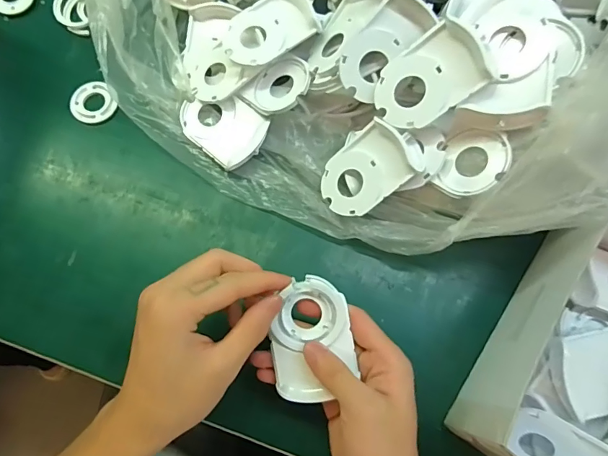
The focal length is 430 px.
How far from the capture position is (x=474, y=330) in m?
0.36

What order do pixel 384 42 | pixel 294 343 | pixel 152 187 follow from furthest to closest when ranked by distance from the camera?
pixel 152 187, pixel 384 42, pixel 294 343

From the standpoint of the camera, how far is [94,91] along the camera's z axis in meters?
0.41

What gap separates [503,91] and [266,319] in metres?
0.23

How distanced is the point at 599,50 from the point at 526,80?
0.146ft

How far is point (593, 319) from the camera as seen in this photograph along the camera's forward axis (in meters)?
0.35

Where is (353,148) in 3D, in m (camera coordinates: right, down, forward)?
(0.041, -0.066, 0.361)

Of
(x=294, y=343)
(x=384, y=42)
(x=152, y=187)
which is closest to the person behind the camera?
(x=294, y=343)

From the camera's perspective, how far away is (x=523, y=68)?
30.8 centimetres

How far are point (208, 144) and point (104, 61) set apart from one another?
0.395ft

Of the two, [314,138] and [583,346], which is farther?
[314,138]

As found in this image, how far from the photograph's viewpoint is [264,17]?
0.37 m

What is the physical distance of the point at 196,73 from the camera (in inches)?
15.81

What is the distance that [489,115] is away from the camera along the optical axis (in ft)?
1.00

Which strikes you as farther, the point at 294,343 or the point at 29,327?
the point at 29,327

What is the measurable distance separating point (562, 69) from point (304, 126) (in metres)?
0.19

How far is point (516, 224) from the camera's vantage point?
30.5 centimetres

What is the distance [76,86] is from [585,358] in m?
0.49

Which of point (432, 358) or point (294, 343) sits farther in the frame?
point (432, 358)

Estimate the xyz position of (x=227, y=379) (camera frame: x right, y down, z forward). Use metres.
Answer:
(-0.047, 0.093, 0.260)

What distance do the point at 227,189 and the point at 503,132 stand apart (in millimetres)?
223

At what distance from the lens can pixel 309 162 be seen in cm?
37.3

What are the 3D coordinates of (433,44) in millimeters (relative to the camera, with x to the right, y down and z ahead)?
(94, -134, 321)
